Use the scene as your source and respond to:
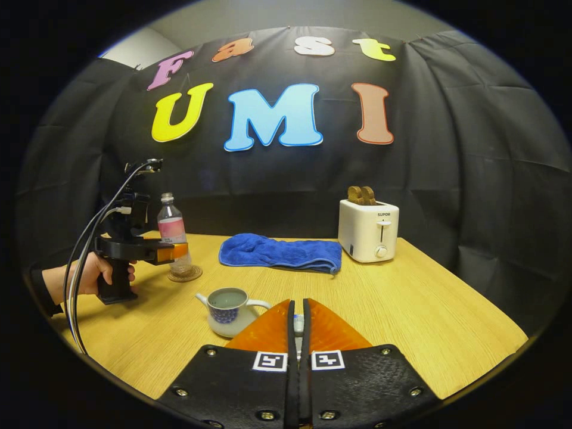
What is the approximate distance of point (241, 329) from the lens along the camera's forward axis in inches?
7.68

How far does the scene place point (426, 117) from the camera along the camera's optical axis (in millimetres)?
505

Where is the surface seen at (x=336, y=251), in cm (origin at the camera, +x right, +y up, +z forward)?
(13.1, -10.9, 47.1)

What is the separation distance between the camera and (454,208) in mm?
513

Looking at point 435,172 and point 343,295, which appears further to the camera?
point 435,172

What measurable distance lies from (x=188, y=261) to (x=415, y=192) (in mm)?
749

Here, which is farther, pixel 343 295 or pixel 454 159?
pixel 454 159

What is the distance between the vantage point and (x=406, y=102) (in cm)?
51.4

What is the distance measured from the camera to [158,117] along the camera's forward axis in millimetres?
614

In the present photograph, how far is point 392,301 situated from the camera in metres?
0.26

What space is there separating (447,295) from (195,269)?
0.56m

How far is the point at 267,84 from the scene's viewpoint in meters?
0.57

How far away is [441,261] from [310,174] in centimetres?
64.8

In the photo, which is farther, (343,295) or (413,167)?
(413,167)

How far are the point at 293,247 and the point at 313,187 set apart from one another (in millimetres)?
244

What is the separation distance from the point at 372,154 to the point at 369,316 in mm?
570

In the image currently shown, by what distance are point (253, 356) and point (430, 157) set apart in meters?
0.80

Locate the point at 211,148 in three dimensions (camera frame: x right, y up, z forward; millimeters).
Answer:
(-279, 281, 633)

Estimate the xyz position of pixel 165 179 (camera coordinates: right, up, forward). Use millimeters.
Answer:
(-508, 169, 674)

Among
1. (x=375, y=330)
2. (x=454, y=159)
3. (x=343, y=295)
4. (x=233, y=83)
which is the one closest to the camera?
(x=375, y=330)

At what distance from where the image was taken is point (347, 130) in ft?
1.88

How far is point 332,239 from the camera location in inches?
25.12

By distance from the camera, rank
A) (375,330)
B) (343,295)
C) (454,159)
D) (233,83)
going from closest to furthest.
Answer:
1. (375,330)
2. (343,295)
3. (454,159)
4. (233,83)
